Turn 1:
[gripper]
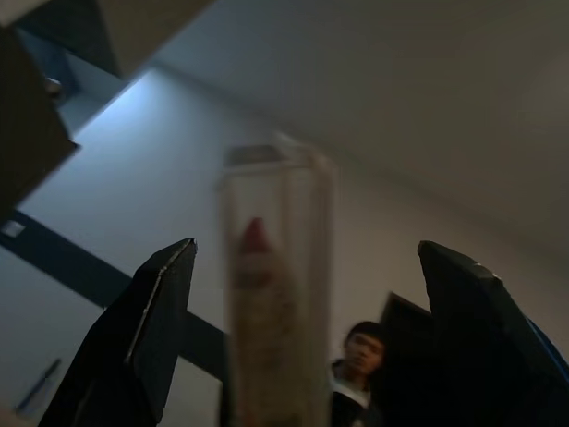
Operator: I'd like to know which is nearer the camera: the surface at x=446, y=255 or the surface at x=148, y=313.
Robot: It's the surface at x=148, y=313.
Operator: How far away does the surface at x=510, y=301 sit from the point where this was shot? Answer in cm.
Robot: About 7.7cm from the camera.
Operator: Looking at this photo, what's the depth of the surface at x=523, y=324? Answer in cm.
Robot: Close to 7.2cm.
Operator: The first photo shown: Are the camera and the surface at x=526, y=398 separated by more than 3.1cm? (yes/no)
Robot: yes
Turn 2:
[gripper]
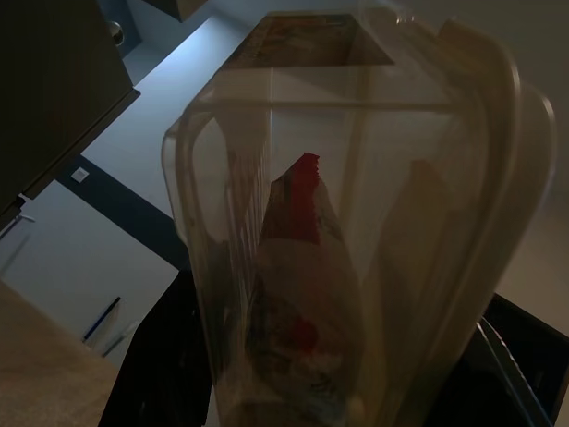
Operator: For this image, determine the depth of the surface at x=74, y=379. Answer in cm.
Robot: Roughly 85.8cm from the viewpoint.
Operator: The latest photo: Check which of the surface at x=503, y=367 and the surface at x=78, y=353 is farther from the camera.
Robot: The surface at x=78, y=353.
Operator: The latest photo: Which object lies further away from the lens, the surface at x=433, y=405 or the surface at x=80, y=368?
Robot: The surface at x=80, y=368 is further away.
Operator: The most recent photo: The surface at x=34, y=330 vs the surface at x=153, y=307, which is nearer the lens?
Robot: The surface at x=153, y=307.
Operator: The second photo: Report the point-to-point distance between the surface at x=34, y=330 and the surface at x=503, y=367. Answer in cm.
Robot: It's about 106.9cm.
